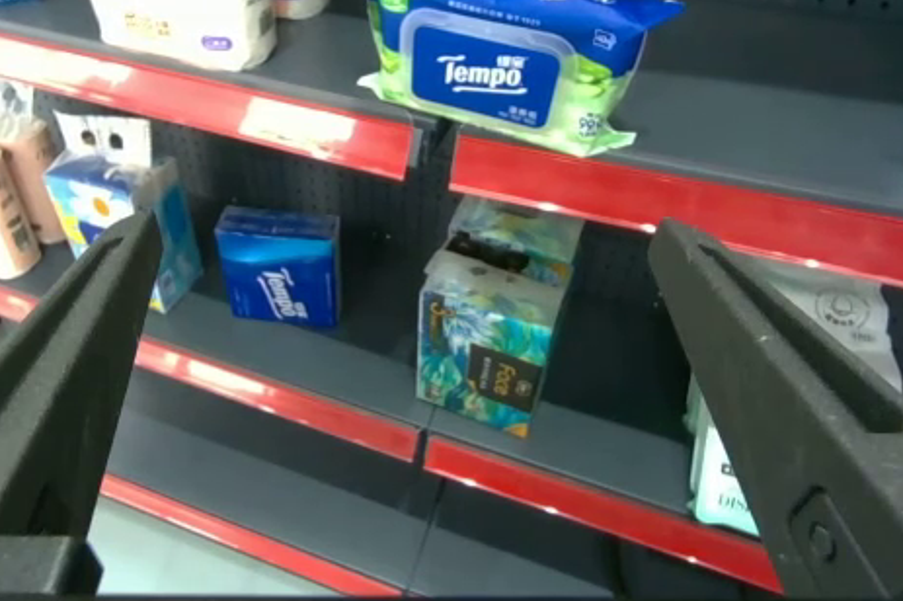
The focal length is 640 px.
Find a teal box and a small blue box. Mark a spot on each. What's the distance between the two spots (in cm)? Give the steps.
Teal box: at (486, 307), depth ~ 61.3 cm
Small blue box: at (277, 244), depth ~ 77.7 cm
Offset across the image ~ 23.1 cm
Depth offset = 77.7 - 61.3 = 16.4 cm
Straight-line distance = sqrt(offset across the image**2 + depth offset**2) = sqrt(23.1**2 + 16.4**2) = 28.3 cm
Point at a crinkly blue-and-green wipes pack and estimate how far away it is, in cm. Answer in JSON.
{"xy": [508, 49], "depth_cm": 39.4}
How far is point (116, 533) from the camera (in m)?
1.178
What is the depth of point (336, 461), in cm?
119.7
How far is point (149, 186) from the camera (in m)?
0.787
